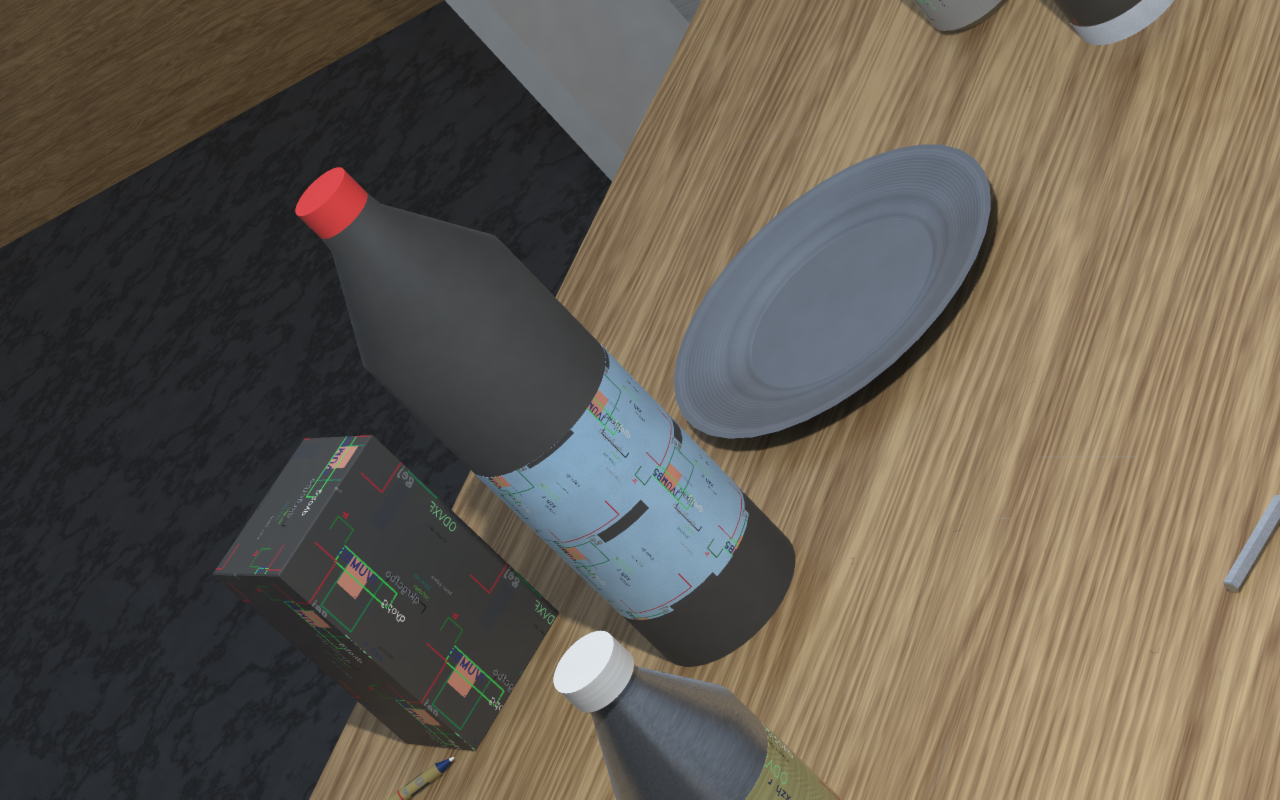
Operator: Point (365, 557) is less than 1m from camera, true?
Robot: no
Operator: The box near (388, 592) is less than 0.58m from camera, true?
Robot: no
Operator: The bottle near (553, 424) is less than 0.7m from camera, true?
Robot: no
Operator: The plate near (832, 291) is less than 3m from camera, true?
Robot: yes
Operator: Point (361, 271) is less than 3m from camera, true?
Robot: yes
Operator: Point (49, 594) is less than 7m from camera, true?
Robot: yes
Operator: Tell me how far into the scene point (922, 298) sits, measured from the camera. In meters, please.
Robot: about 1.43m
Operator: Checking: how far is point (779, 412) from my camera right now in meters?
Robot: about 1.43m
